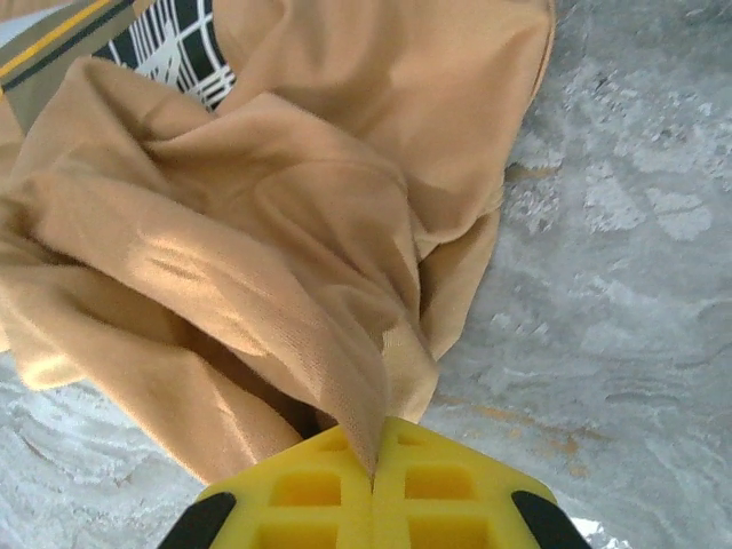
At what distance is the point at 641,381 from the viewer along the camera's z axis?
0.120m

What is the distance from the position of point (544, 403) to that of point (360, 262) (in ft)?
0.224

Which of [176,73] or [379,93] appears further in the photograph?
[176,73]

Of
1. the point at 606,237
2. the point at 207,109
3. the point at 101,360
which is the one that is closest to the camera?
the point at 101,360

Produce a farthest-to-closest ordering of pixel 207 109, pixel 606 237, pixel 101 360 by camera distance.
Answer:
pixel 207 109 > pixel 606 237 > pixel 101 360

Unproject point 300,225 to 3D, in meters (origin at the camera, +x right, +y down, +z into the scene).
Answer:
(-0.018, -0.013, 0.121)

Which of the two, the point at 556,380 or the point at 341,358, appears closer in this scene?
the point at 341,358

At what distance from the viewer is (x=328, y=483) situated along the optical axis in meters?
0.068

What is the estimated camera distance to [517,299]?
13.2 cm

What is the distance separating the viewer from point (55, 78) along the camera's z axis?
18.4cm

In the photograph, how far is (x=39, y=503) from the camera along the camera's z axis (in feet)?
0.700

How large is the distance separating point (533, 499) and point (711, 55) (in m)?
0.123

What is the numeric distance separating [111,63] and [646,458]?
0.201m

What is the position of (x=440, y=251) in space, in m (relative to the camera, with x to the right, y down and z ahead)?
(0.021, -0.007, 0.129)

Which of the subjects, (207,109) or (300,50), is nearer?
(300,50)

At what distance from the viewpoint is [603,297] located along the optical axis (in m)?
0.124

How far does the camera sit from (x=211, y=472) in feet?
0.343

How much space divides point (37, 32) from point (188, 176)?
112mm

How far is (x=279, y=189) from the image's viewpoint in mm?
126

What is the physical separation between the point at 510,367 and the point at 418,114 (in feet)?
0.259

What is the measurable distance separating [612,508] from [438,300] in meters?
0.074

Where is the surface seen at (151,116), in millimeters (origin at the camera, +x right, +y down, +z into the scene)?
(-71, -52, 145)

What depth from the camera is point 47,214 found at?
0.117 m
